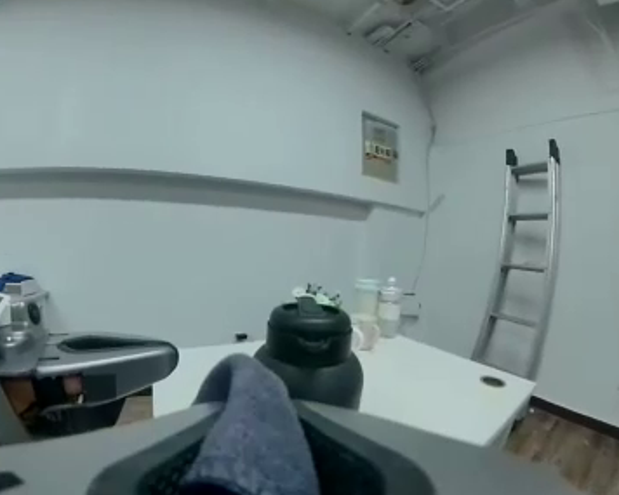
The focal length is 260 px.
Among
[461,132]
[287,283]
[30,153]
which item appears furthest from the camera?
[461,132]

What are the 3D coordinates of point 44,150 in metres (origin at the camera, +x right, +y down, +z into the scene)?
(-1.455, -0.608, 0.999)

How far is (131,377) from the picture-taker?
0.449 feet

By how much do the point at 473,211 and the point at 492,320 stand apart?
3.014ft

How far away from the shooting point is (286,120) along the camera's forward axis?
1764 mm

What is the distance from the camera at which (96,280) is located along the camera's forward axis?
126.4cm

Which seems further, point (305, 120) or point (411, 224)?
point (411, 224)

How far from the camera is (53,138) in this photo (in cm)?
102.1

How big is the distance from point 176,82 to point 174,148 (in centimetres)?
45.0

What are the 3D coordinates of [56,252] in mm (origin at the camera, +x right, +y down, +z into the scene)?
(-1495, -5, 1133)

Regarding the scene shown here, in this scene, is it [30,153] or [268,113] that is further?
[268,113]

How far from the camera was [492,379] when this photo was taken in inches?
22.04

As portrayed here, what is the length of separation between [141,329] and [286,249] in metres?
1.15

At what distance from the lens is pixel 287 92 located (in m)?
1.77

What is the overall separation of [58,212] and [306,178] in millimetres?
1643

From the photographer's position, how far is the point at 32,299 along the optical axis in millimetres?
918

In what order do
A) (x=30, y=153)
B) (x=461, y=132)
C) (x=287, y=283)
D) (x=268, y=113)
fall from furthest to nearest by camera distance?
1. (x=461, y=132)
2. (x=287, y=283)
3. (x=268, y=113)
4. (x=30, y=153)

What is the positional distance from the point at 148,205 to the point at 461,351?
2677 mm

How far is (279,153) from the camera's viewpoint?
1738 millimetres

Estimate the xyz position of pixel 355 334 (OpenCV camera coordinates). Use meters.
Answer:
(0.128, 0.231, 0.685)

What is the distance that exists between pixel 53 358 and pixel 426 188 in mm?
2849

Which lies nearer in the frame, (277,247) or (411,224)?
(277,247)

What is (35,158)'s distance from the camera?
38.32 inches
